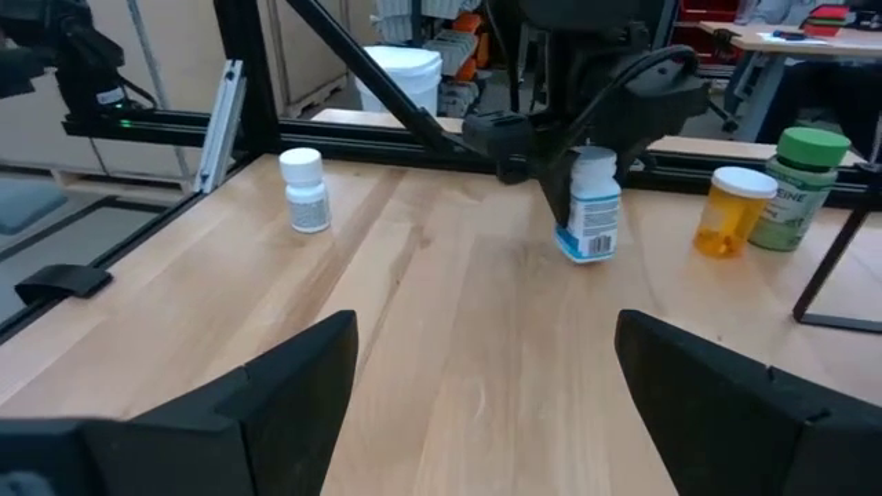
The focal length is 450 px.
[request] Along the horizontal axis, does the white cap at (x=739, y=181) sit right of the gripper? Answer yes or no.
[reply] Yes.
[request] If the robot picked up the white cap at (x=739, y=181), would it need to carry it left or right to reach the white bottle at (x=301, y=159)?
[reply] left
